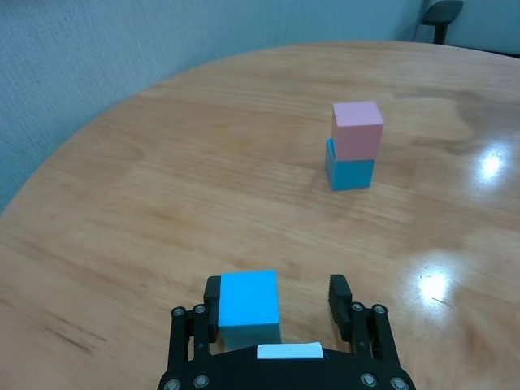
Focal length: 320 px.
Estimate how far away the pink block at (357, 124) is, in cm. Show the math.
Real span: about 4.0 cm
Endpoints: (357, 102), (357, 159)
Apparent span = 159 - 102 = 57 px
Depth = focal length * real span / apparent span = 320 * 4.0 / 57 = 22.5 cm
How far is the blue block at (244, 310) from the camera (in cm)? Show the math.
Real span: about 2.9 cm
Endpoints: (219, 312), (277, 308)
Apparent span = sqrt((277 - 219)^2 + (312 - 308)^2) = 58 px
Depth = focal length * real span / apparent span = 320 * 2.9 / 58 = 16.0 cm
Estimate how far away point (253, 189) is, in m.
0.263
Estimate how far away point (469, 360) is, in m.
0.158
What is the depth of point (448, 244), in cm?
20.7
